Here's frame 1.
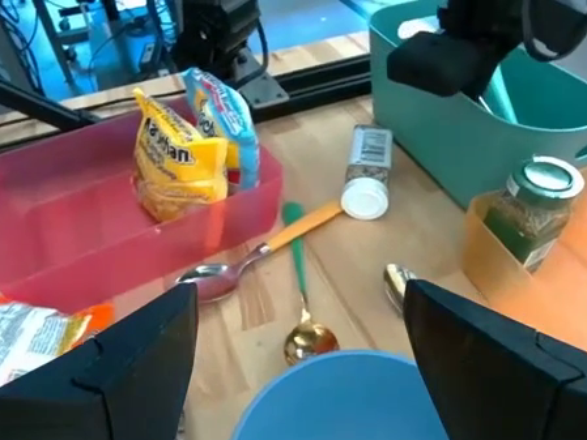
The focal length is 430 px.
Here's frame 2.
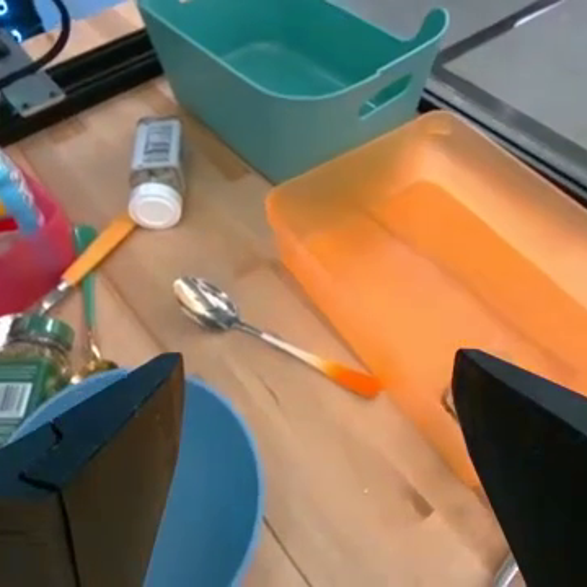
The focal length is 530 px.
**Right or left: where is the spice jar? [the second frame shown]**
Left.

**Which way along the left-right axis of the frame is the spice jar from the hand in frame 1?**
Right.

